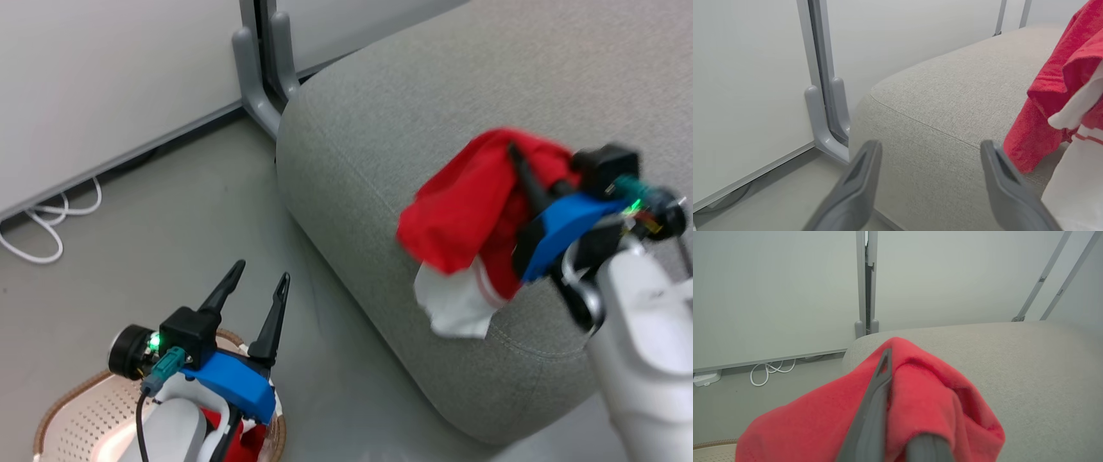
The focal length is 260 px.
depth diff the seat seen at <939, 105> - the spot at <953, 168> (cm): 5.5
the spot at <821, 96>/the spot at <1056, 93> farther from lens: spot at <821, 96>
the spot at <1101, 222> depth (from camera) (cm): 20.5
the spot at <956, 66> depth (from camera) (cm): 50.9
